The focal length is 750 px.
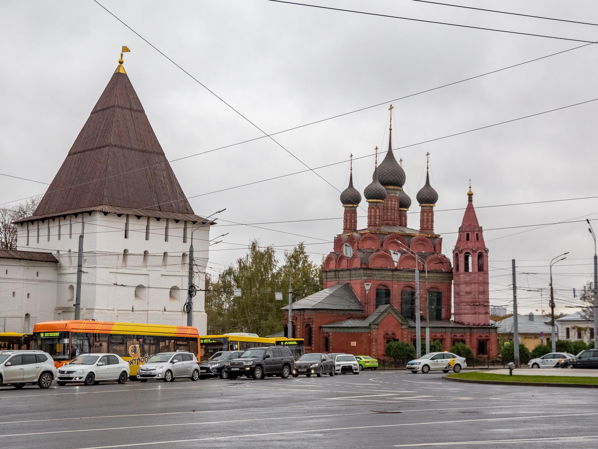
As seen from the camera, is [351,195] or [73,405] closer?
[73,405]

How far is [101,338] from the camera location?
3233cm

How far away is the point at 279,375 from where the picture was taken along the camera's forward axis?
31.8m

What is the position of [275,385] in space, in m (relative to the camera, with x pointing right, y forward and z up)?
(-0.83, 26.20, -5.59)

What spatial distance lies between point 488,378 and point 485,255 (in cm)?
4048

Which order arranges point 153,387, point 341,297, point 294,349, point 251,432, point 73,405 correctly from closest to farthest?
1. point 251,432
2. point 73,405
3. point 153,387
4. point 294,349
5. point 341,297

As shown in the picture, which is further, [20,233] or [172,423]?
[20,233]

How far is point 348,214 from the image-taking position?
7307 cm

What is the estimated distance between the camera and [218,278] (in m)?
74.3

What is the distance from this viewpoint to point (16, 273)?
46.3 m

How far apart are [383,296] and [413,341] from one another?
532 cm

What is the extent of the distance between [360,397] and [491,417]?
609 cm

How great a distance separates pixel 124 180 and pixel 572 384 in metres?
33.7

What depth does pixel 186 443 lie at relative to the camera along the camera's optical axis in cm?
1041

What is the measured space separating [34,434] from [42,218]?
42.5 m

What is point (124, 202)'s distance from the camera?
4926cm

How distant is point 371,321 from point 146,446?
52066 mm

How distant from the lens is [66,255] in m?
49.3

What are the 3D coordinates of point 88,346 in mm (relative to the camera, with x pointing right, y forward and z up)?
(-8882, 31700, -5154)

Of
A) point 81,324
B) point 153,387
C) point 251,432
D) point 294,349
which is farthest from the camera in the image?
point 294,349

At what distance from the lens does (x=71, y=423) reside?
12.8 m

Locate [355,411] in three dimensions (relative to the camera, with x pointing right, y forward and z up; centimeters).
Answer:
(116, 1550, -386)
